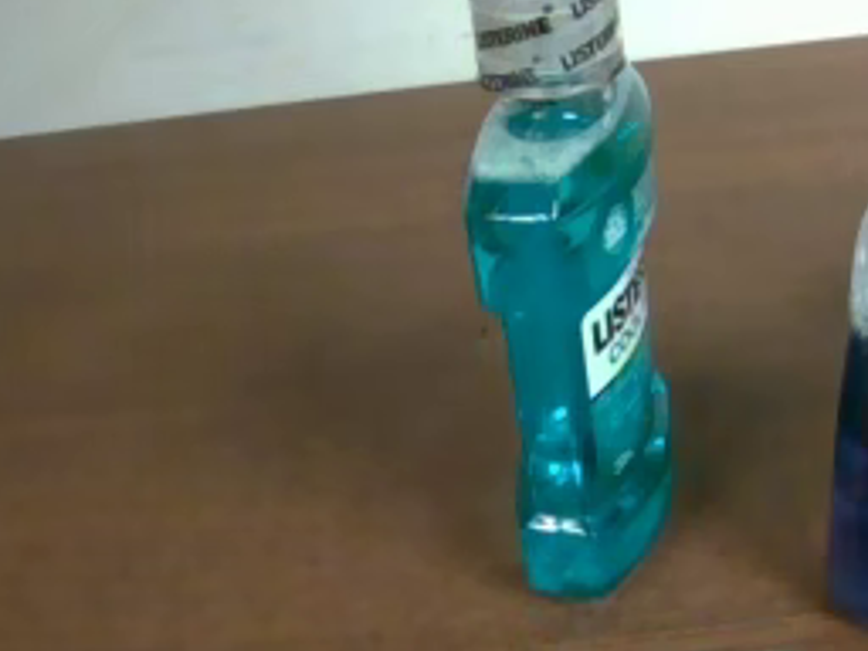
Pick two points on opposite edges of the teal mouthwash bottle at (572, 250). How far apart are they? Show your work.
Real span ≈ 4.0 cm
Edge pixels: (471, 256), (641, 246)
Span in the image = √((641 − 471)² + (256 − 246)²) = 170 px
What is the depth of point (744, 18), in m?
0.565
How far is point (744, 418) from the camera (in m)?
0.363
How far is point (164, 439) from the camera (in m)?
0.394
